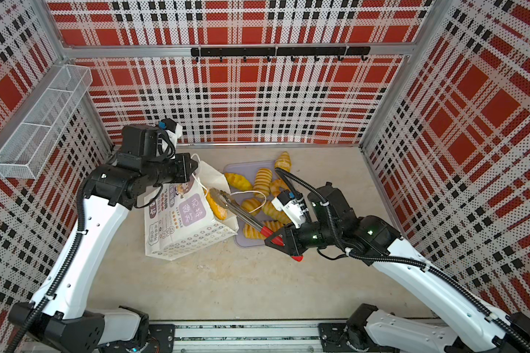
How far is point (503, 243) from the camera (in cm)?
65.2
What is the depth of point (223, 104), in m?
1.130
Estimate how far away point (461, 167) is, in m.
0.763
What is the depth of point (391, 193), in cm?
108.6
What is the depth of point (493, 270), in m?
0.679
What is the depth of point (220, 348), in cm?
74.1
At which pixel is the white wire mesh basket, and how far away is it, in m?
(24, 154), 0.693 m
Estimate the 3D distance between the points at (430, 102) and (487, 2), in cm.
28.1
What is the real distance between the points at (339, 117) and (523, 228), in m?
0.697
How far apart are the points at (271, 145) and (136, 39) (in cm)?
73.7
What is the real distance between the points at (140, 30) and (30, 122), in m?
0.436
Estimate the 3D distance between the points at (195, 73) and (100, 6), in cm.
35.5
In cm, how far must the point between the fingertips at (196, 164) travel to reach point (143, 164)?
18.4
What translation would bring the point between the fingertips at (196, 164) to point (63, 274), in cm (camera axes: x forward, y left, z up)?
-30.1, 16.2, -16.9
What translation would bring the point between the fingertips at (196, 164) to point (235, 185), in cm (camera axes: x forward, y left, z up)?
36.9, -11.4, -7.4
